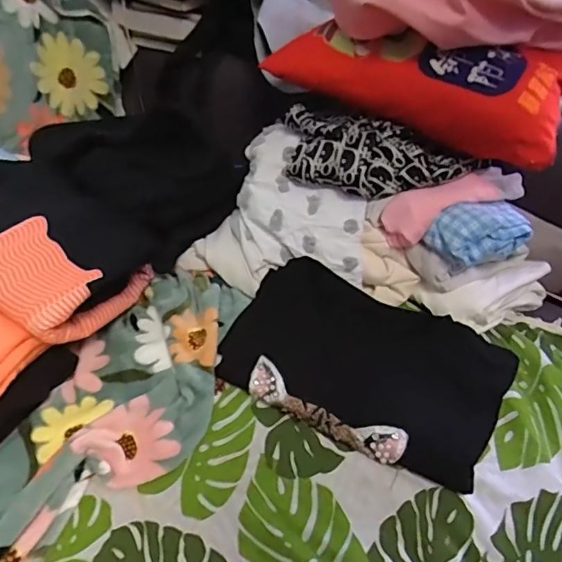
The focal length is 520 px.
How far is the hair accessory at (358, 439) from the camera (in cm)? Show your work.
Endpoints: (250, 372), (403, 454)
True size ≈ 17.8 cm
Size in pixels = √((403 - 250)² + (454 - 372)²) = 174 px
Distance from the camera = focal length × true size / size in pixels = 520 × 17.8 / 174 = 53.2 cm
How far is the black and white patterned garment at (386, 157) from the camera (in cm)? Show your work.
Endpoints: (284, 114), (486, 167)
True size ≈ 26.0 cm
Size in pixels = √((486 - 284)² + (167 - 114)²) = 209 px
Distance from the camera = focal length × true size / size in pixels = 520 × 26.0 / 209 = 64.7 cm
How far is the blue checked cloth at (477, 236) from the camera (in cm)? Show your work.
Endpoints: (423, 244), (528, 220)
True size ≈ 12.5 cm
Size in pixels = √((528 - 423)² + (244 - 220)²) = 108 px
Distance from the camera = focal length × true size / size in pixels = 520 × 12.5 / 108 = 60.2 cm
